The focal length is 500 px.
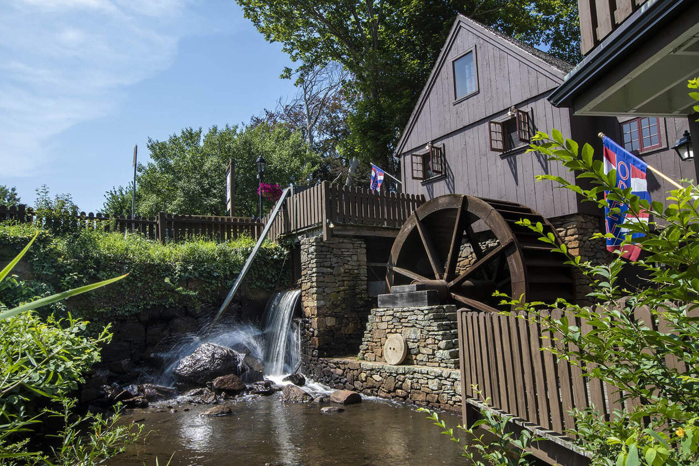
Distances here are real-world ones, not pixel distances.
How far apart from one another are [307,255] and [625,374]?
966cm

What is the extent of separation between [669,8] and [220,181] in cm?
2065

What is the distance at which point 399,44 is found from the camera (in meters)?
18.8

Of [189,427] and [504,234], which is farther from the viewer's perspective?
[504,234]

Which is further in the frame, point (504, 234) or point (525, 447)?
point (504, 234)

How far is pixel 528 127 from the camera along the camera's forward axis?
32.9ft

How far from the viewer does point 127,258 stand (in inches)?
437

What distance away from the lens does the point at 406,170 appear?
1324cm

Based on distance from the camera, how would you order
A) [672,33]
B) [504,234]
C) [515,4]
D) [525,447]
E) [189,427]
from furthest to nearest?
[515,4], [504,234], [189,427], [672,33], [525,447]

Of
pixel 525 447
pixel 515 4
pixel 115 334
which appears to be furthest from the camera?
pixel 515 4

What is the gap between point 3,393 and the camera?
5.33 ft

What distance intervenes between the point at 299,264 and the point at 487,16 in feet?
39.0

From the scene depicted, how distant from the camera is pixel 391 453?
5.39 metres

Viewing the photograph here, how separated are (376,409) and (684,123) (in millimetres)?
6804

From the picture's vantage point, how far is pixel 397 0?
18.5m

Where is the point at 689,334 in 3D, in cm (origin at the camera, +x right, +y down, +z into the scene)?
(92, 27, 133)

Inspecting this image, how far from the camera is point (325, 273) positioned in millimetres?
10742

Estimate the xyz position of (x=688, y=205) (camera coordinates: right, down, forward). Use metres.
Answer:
(0.94, -0.08, 1.37)

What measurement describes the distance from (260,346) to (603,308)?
32.9 ft

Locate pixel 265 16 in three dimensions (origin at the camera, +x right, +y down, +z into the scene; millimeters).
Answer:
(-3283, -8417, 19297)

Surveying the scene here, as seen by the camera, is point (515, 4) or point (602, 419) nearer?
point (602, 419)

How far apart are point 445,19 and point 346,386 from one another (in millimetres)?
14054

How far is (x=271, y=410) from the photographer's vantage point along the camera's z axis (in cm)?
768
